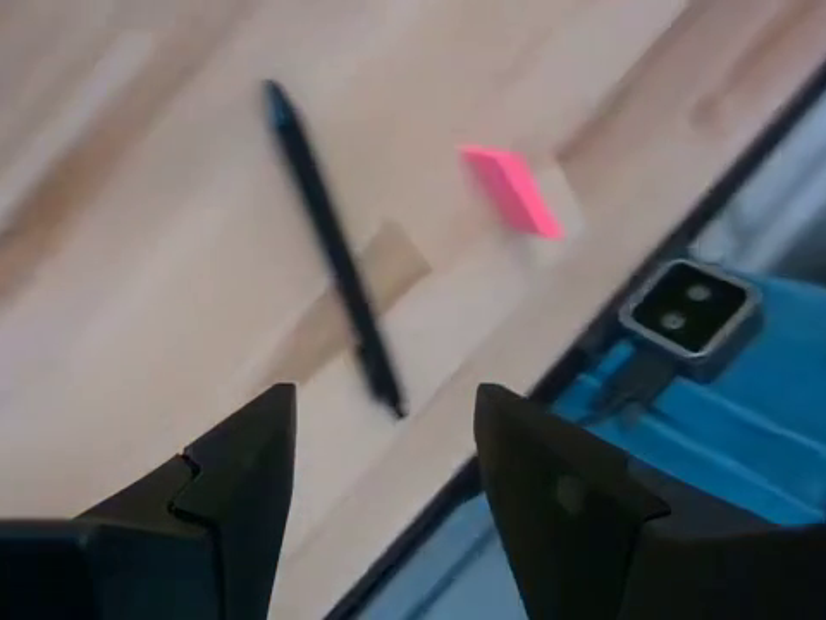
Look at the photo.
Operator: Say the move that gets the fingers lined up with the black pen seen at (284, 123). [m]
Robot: Left 0.030 metres, up 0.052 metres
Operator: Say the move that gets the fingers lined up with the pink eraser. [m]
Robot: Right 0.047 metres, up 0.037 metres
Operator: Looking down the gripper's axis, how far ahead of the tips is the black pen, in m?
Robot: Approx. 0.092 metres
